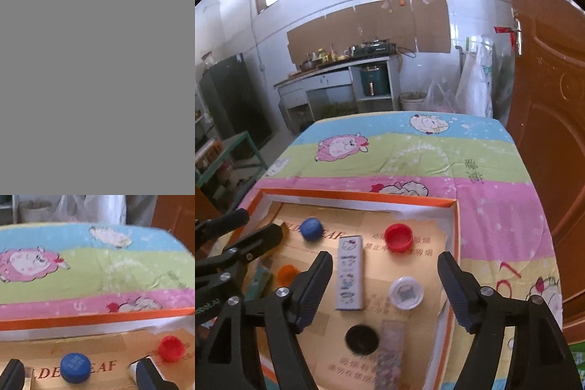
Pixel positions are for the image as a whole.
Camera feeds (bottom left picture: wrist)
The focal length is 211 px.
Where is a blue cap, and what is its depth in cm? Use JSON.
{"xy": [75, 367], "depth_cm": 19.0}
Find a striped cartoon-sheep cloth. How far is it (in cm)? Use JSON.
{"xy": [49, 259], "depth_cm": 35.1}
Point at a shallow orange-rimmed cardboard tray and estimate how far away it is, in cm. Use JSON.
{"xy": [69, 321], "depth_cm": 21.6}
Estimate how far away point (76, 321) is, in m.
0.217
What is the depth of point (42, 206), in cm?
166.5
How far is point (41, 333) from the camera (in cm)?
21.9
